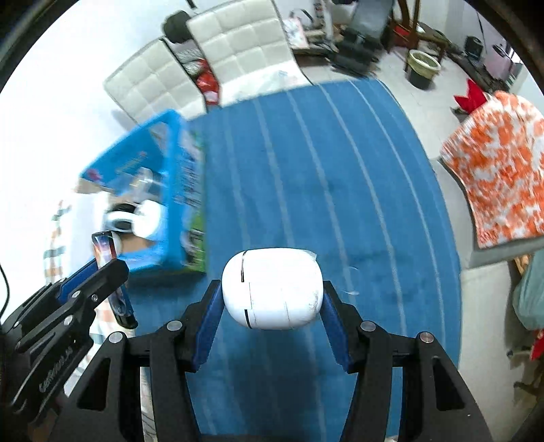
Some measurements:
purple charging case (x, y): not in frame
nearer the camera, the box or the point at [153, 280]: box
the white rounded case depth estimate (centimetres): 11
